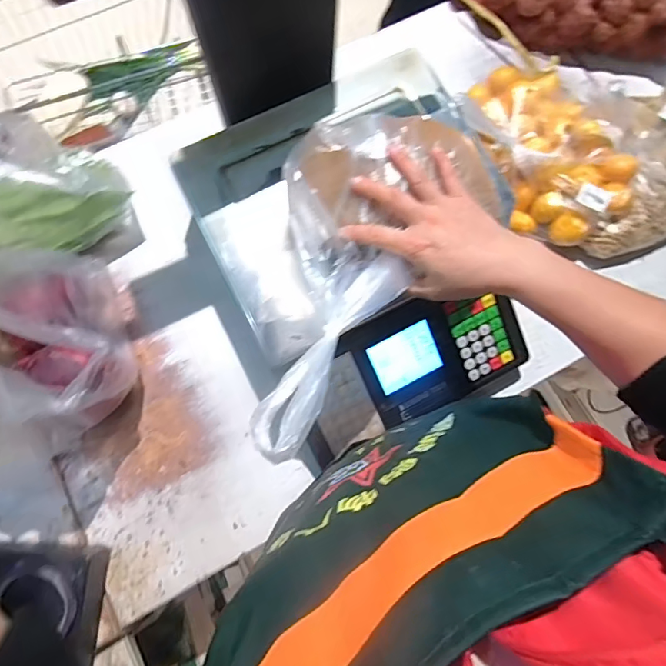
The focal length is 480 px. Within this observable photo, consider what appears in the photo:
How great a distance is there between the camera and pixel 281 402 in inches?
14.01

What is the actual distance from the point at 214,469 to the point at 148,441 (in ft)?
0.32

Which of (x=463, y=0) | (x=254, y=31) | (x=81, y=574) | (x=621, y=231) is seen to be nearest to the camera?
(x=254, y=31)

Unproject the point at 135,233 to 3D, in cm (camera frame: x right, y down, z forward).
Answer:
(-29.4, -15.0, 70.0)

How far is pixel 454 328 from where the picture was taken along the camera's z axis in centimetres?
60.1

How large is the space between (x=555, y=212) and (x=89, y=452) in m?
0.72

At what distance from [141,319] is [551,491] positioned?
0.59 metres

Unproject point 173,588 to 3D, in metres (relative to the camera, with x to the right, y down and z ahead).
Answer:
(-0.201, 0.320, 0.623)

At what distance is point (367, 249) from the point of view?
1.472ft

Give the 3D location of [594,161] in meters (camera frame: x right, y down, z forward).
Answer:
(0.371, -0.246, 0.664)

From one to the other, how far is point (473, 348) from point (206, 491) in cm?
39.7

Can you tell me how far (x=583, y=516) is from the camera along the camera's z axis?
250mm

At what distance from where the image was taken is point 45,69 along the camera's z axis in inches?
41.79

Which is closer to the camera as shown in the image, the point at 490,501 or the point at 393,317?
the point at 490,501

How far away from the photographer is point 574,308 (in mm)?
385

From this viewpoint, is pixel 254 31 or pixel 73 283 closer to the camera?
pixel 254 31

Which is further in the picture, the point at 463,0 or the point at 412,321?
the point at 463,0

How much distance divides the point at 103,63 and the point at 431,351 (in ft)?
3.47

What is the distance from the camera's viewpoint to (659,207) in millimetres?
671

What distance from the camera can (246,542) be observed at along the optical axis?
0.63 meters

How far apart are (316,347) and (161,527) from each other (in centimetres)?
40.0

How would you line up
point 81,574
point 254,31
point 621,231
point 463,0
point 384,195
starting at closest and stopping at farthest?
point 384,195
point 254,31
point 81,574
point 621,231
point 463,0

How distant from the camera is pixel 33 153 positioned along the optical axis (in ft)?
1.88
